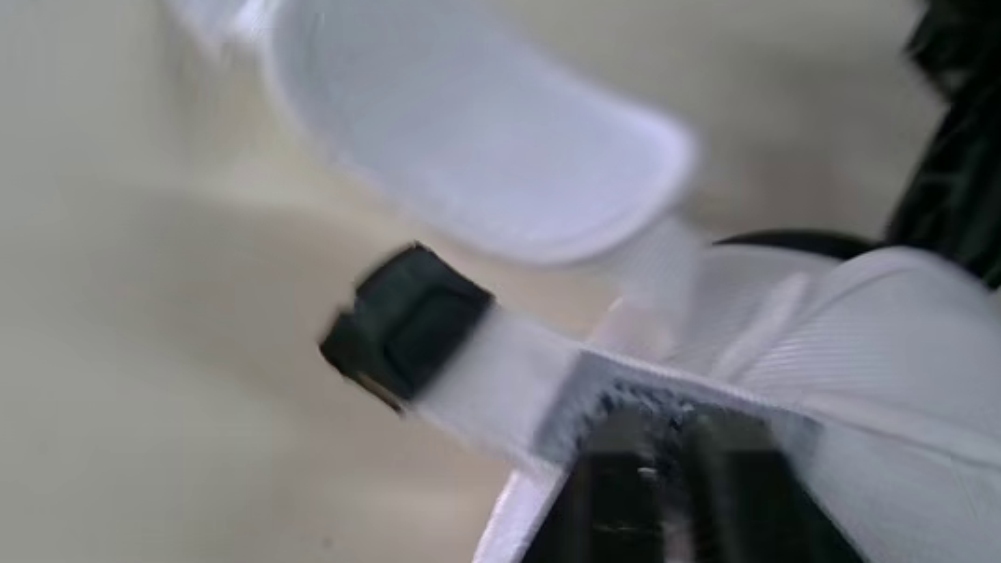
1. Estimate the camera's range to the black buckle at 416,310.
~10.3 cm.
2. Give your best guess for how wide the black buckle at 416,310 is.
~1.6 cm.
